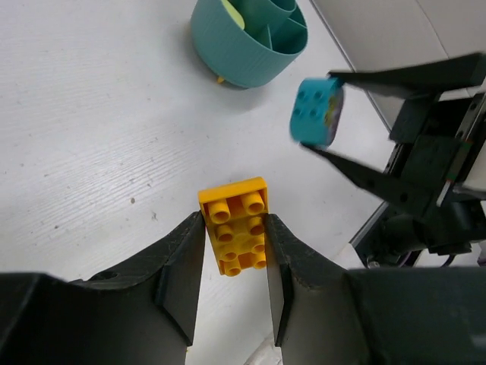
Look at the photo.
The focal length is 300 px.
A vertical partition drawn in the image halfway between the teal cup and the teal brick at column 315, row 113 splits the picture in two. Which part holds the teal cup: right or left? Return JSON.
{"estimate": "left"}
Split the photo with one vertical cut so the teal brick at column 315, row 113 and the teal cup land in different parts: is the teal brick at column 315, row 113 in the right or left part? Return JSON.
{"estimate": "right"}
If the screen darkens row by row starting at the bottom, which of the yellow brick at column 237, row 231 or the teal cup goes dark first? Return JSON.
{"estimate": "the yellow brick"}
